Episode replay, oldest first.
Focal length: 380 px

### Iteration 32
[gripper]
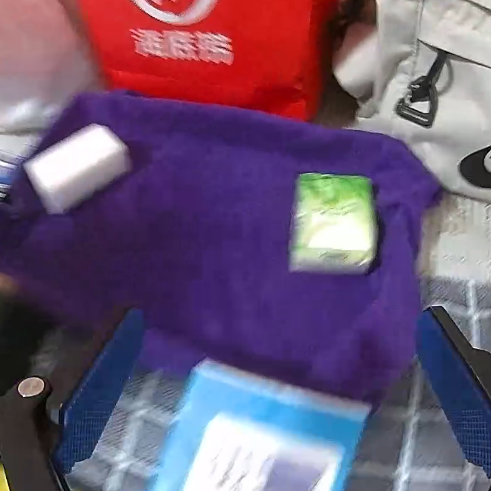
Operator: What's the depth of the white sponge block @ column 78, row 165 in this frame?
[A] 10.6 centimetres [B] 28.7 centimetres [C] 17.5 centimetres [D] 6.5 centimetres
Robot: [B]

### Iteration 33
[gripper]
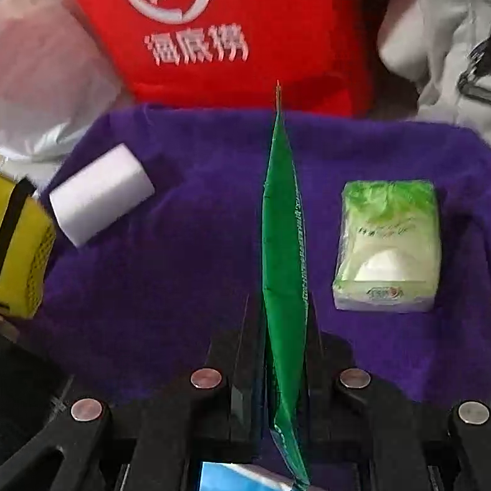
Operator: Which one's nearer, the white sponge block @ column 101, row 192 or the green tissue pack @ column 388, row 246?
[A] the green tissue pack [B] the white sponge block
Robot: [A]
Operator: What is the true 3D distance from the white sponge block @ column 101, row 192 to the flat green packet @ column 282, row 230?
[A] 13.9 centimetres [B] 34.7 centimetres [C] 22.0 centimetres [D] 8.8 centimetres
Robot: [C]

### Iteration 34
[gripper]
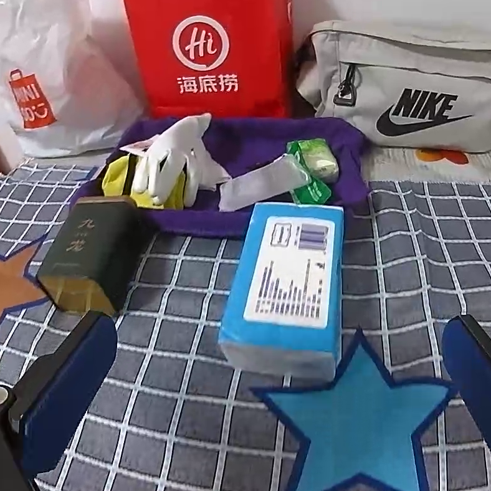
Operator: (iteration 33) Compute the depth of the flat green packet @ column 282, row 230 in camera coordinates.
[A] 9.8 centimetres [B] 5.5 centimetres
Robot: [A]
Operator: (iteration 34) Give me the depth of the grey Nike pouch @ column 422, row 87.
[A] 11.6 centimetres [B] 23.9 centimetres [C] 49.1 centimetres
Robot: [C]
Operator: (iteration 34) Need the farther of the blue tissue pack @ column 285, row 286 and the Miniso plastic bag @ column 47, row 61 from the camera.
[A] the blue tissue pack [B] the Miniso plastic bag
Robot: [B]
